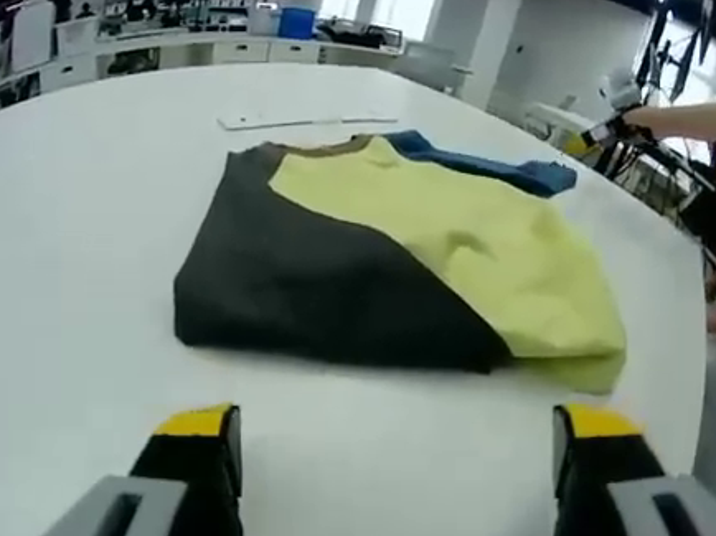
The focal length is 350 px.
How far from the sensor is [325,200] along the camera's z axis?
0.279 meters

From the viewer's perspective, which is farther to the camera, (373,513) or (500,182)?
(500,182)

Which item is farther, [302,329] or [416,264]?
[416,264]

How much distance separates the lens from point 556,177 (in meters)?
0.493

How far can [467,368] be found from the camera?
17.9cm

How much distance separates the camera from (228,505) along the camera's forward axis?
0.244 ft

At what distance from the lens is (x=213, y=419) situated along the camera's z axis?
0.097 meters

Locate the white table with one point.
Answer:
(15, 256)

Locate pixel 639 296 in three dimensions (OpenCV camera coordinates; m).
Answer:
(0.289, 0.031, 0.272)

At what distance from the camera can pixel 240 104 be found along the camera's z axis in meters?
0.494

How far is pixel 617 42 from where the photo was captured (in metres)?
2.862

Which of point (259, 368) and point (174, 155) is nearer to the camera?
point (259, 368)

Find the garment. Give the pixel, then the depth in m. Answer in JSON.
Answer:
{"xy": [395, 248], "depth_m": 0.189}

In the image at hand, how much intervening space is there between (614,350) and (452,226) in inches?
5.51

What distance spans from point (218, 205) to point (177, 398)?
0.158m

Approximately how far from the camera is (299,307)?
6.58 inches

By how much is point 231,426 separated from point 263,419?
4.4 cm

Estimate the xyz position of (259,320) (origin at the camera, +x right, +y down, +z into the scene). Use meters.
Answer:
(-0.047, 0.025, 0.159)

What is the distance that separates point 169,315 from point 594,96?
5.155m
